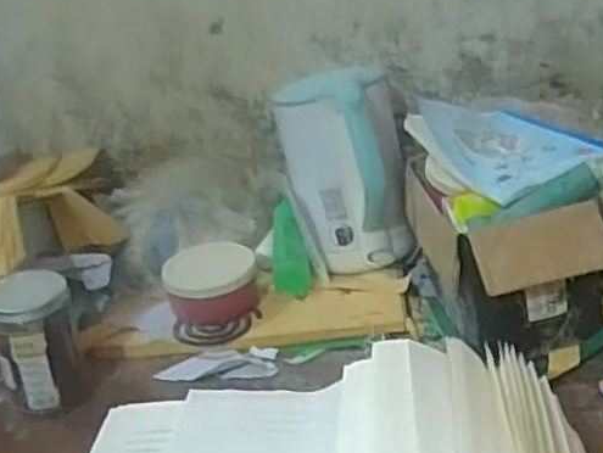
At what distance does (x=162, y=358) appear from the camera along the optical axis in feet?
2.997

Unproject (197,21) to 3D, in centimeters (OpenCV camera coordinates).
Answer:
(-14.9, -29.5, 112.3)

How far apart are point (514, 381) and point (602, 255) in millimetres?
228

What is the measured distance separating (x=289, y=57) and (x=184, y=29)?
0.166 metres

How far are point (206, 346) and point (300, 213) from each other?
21.4cm

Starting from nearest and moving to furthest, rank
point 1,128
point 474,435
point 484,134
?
point 474,435 → point 484,134 → point 1,128

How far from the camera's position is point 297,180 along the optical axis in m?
0.998

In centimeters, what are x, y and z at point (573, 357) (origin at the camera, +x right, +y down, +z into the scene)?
(27.5, 13.3, 78.9)

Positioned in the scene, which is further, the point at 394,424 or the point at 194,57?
the point at 194,57

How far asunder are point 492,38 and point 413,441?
0.678 metres

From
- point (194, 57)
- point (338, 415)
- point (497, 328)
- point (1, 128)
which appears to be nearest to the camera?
point (338, 415)

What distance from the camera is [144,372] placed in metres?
0.894

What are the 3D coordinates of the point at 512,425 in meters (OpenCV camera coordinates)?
(0.134, 0.127, 0.493)

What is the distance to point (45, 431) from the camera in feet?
2.637

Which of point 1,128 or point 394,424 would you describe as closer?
point 394,424

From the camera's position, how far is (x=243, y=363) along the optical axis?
0.873 m

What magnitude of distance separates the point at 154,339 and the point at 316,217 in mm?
256

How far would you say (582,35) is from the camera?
39.70 inches

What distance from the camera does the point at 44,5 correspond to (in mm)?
1181

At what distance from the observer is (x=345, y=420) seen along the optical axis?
55.4cm

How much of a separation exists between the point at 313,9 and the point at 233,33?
136 millimetres

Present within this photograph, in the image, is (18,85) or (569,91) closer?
(569,91)

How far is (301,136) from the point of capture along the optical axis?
97.8 cm
